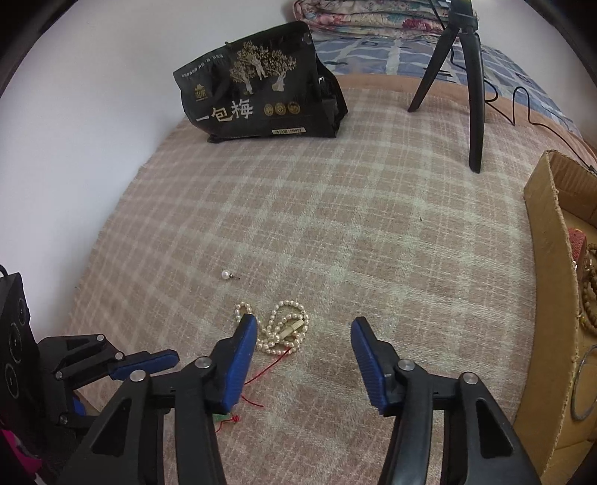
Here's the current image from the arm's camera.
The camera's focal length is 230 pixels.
**What is the depth value of the surface at <468, 112>? Roughly is fine. Spell it out.**
twenty-one centimetres

**Less than 10 centimetres between the lens and the surface at <187, 321>? (yes/no)**
no

**How far away from the viewer does the surface at <343, 385> sit? Roughly is fine. Spell it out.**
thirteen centimetres

**How far into the scene is the surface at <380, 432>, counting from the camera? Roughly is fine. Spell it out.**
eleven centimetres

**The surface at <392, 353> is how far from the camera? Roughly is fine. Spell it out.**
eight centimetres

